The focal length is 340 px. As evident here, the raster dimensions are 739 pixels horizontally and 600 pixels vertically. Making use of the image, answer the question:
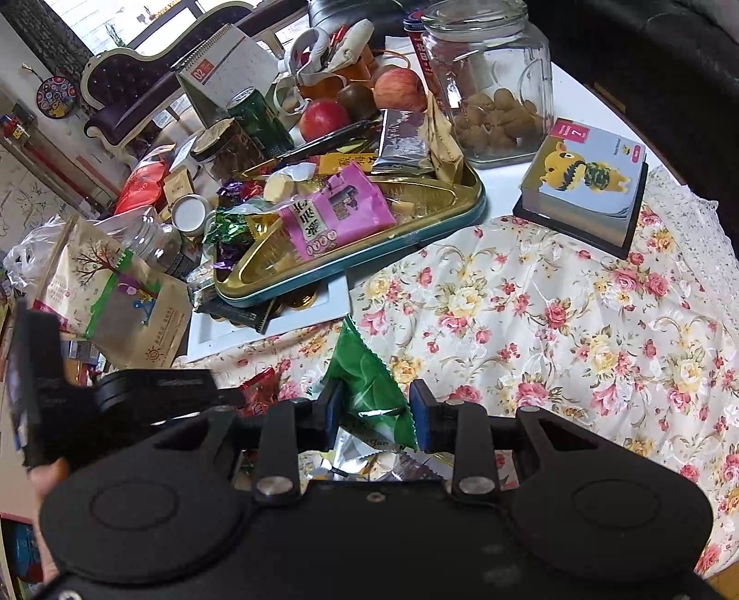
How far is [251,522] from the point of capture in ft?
0.15

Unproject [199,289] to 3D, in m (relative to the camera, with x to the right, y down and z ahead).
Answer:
(-0.217, -0.018, 0.376)

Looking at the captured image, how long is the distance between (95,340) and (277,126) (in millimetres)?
403

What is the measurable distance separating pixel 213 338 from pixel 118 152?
87.55 inches

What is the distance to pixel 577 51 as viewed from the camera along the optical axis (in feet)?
2.25

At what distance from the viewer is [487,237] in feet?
1.02

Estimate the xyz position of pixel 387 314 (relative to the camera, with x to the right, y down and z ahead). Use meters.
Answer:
(0.008, 0.010, 0.321)

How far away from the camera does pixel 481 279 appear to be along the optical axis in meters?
0.30

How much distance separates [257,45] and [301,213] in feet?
1.69

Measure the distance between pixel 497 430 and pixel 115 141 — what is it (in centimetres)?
253.6

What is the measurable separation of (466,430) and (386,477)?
21.3cm

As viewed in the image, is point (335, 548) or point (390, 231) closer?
point (335, 548)

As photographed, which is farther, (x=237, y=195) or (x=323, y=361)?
(x=237, y=195)

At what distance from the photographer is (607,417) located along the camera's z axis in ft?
0.71

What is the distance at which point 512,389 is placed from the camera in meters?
0.26

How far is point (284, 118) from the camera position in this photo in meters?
0.52

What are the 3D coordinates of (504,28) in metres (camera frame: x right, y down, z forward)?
(0.115, -0.254, 0.227)

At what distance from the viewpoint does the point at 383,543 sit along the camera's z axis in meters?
0.04

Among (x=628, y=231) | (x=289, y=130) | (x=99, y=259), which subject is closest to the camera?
(x=628, y=231)

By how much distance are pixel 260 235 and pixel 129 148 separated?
2368 mm

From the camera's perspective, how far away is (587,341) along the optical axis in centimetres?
25.1

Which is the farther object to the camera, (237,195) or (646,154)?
(237,195)

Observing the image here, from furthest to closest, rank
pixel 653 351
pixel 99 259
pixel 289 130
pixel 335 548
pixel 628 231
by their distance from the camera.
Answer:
pixel 289 130 → pixel 99 259 → pixel 628 231 → pixel 653 351 → pixel 335 548
